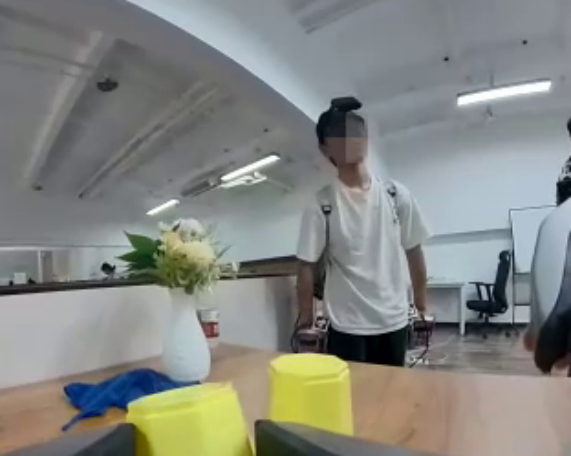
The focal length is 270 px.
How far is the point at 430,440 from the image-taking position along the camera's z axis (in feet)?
0.934

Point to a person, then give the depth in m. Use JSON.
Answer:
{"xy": [359, 255], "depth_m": 1.019}

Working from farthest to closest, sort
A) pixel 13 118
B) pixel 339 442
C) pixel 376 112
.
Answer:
pixel 376 112, pixel 13 118, pixel 339 442

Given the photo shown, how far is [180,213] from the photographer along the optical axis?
5.620m

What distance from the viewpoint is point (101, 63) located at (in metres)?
2.378

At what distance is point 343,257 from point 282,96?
4.226 ft

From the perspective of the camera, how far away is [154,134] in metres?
3.768

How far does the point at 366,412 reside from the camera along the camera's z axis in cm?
36.8

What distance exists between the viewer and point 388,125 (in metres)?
4.408

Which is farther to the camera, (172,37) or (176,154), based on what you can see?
(176,154)

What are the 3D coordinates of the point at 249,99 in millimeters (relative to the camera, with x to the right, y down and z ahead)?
(-196, -846, 1812)

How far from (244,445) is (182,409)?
29mm

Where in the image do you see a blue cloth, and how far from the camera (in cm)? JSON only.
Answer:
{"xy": [119, 392], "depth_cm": 34.6}

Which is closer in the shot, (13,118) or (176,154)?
(13,118)

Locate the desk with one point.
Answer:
(463, 403)

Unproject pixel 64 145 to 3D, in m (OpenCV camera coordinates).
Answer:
(-3.205, -1.473, 3.366)

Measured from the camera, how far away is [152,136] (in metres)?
3.793

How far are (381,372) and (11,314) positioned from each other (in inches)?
31.83

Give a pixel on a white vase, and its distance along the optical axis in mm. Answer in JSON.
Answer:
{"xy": [185, 345], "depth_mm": 467}

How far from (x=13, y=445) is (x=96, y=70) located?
346.3 centimetres

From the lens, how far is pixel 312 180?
5380 mm
